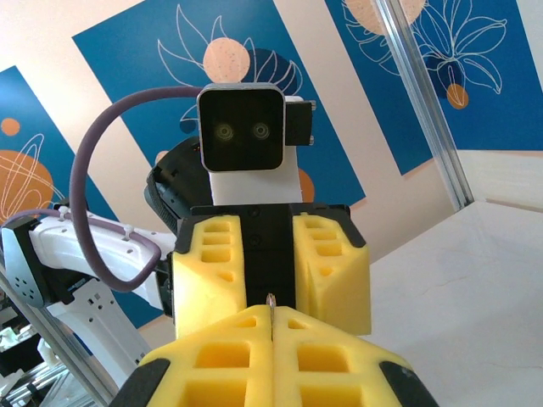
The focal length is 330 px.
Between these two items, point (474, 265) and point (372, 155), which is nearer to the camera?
point (474, 265)

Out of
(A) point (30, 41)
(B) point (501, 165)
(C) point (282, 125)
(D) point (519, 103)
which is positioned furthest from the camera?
(B) point (501, 165)

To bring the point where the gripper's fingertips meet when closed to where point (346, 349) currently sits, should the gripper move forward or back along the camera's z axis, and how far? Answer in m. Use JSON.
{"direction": "back", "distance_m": 0.025}

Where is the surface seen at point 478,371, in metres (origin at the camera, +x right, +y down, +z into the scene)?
(0.276, 0.222, 0.436)

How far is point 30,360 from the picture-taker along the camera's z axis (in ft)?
3.791

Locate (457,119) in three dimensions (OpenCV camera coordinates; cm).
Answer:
(43.7, -19.6, 76.9)

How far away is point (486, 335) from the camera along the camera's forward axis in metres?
0.477

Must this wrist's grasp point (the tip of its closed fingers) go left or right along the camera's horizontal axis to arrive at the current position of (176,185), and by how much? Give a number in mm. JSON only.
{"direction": "left", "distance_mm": 71}

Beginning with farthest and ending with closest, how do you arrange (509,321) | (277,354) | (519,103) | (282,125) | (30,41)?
(30,41), (519,103), (509,321), (282,125), (277,354)

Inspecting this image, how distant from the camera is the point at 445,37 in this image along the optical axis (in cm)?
68.2

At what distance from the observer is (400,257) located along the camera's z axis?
2.505ft

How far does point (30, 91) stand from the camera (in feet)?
2.208

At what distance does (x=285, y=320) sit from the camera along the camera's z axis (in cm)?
8.1

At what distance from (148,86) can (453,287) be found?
0.723m

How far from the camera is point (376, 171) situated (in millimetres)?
835

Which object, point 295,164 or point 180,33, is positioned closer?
point 295,164

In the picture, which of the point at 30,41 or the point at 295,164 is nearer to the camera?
the point at 295,164

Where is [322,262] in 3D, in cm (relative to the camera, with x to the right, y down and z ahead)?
(1.8, 2.0, 11.4)

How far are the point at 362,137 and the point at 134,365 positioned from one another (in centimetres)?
67.0

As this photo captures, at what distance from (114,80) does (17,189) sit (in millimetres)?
310

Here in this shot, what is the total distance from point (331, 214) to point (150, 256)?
214mm

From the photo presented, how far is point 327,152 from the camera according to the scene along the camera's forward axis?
31.69 inches

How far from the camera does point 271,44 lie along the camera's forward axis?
74.5cm

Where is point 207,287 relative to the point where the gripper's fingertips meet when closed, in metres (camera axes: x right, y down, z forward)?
(-0.021, -0.008, 0.009)

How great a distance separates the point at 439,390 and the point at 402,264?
1.066 feet

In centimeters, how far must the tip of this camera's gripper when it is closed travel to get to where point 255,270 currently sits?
7.9

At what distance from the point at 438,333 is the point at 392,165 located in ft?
1.447
